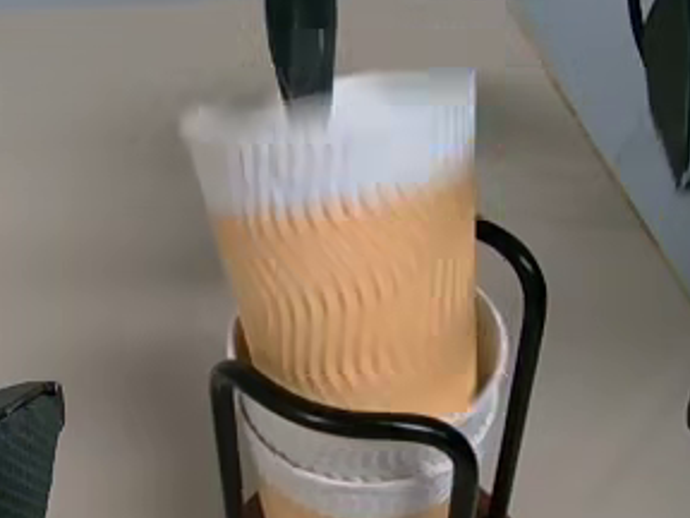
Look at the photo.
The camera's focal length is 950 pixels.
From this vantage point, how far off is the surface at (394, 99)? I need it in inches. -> 8.3 in
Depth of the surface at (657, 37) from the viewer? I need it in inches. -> 8.9 in
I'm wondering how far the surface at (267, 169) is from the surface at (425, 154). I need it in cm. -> 3.5 cm
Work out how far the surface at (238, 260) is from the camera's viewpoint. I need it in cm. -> 22.6 cm
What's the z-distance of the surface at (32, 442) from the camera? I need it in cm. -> 9.1 cm
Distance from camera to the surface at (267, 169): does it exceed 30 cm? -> no
